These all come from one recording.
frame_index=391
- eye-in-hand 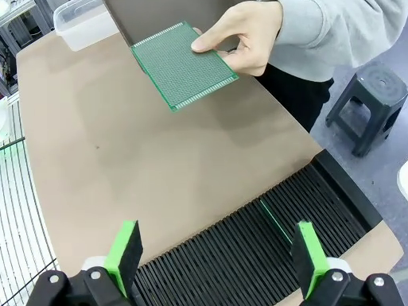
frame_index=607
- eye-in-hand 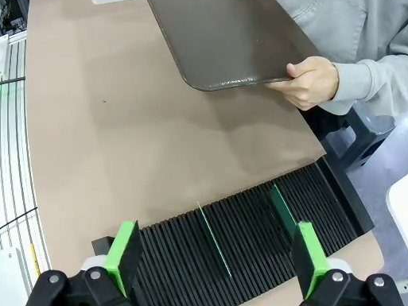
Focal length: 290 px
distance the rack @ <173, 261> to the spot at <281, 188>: 23.5 cm
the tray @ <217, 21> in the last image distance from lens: 50.7 cm
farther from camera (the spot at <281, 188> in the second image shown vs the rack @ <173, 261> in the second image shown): the spot at <281, 188> in the second image shown
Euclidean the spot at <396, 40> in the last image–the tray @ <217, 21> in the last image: 37.3 cm
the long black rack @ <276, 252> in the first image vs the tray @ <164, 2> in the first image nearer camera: the long black rack
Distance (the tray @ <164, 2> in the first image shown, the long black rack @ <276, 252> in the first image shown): 55.6 cm
